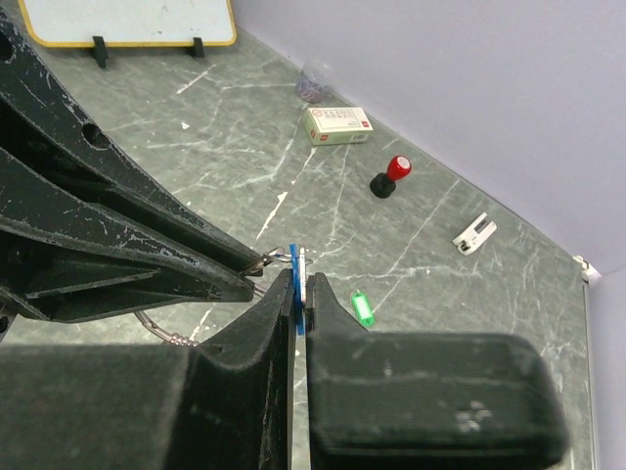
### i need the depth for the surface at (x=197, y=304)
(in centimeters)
45.1cm

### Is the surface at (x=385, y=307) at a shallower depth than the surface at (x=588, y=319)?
Yes

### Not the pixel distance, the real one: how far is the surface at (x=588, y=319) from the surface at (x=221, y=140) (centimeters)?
74.8cm

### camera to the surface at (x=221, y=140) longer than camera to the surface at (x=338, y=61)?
No

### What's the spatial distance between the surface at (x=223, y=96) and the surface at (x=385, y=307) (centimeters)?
42.2cm

